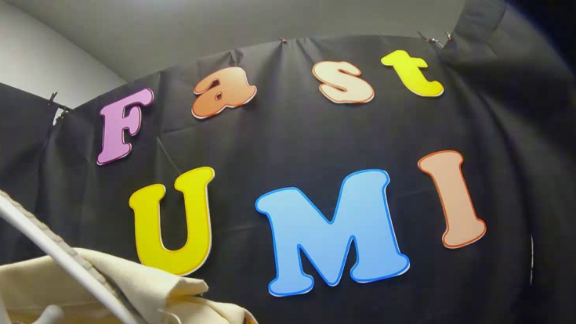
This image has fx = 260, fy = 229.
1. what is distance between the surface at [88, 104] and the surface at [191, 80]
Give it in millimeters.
They're about 535 millimeters apart.
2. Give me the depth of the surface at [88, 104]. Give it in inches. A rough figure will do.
Around 34 inches.
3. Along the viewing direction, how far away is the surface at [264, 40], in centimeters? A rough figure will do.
About 200 centimeters.
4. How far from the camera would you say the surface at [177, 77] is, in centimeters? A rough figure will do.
The depth is 89 centimeters.
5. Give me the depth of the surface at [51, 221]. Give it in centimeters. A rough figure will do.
Close to 57 centimeters.
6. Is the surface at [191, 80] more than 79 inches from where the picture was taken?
No.
